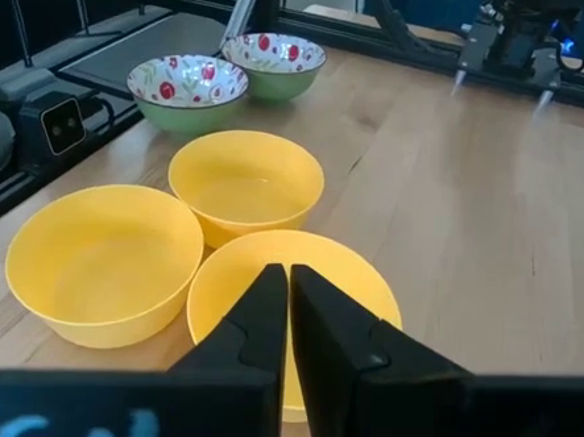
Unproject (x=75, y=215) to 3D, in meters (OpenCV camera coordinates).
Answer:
(-0.144, -0.002, 0.268)

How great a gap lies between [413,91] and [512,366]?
329 millimetres

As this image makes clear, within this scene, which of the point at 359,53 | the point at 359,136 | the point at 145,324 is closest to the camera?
the point at 145,324

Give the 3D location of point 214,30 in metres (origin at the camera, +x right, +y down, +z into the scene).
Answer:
(-0.106, -0.255, 0.565)

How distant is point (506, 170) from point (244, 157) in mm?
239

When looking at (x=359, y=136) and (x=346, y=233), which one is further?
(x=359, y=136)

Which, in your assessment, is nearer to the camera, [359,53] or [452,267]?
[452,267]

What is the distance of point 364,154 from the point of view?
1.280 feet

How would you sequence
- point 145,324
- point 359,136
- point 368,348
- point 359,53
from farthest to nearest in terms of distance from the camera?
point 359,53
point 359,136
point 145,324
point 368,348

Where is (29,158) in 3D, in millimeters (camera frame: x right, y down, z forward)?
(-211, -48, 318)

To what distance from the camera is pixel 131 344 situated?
9.53 inches

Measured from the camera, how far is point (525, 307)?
0.298 metres

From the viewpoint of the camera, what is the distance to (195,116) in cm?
33.3

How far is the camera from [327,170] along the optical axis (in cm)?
36.6

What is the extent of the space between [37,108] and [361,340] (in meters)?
0.319

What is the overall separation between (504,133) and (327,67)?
207mm

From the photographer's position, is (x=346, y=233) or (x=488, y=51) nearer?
(x=346, y=233)

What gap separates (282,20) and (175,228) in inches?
15.71

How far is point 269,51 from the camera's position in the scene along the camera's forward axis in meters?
0.454

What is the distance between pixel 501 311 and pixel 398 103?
25.9 cm

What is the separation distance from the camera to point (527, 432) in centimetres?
3.7

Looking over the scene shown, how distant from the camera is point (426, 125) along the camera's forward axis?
44.2cm

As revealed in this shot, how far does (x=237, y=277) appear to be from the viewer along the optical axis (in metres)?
0.256
